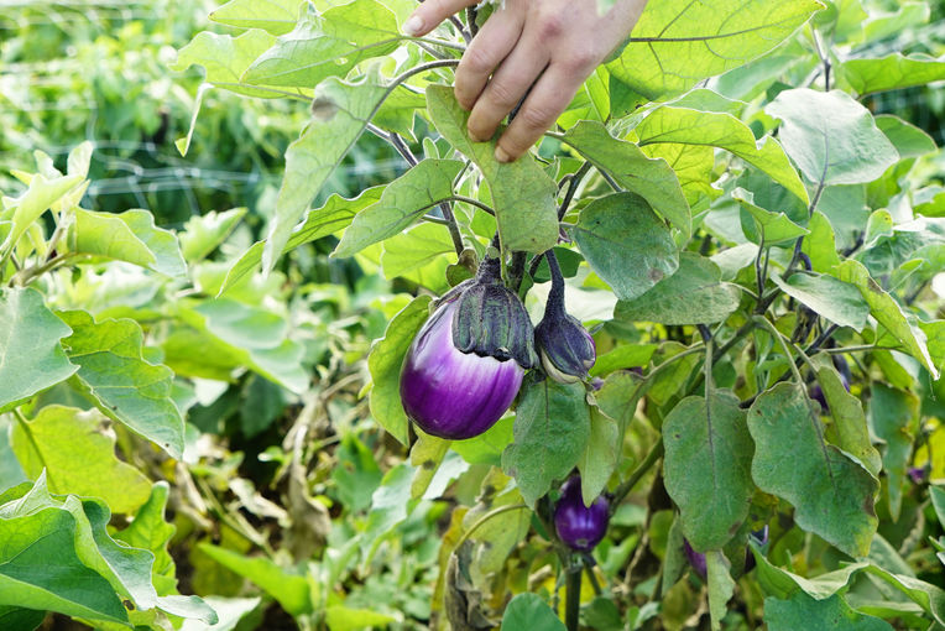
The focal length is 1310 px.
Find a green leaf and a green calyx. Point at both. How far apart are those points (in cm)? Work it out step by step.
Green leaf: pixel (319, 154), depth ≈ 64.6 cm
Green calyx: pixel (492, 319), depth ≈ 73.9 cm
Difference across the image ≈ 11.9 cm
Depth difference = 73.9 - 64.6 = 9.3 cm
Straight-line distance = √(difference across the image² + depth difference²) = √(11.9² + 9.3²) = 15.1 cm
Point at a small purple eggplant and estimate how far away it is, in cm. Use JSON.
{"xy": [454, 382], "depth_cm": 74.8}
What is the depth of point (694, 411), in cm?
87.3
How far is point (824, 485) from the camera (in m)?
0.854
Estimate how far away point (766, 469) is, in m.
0.838
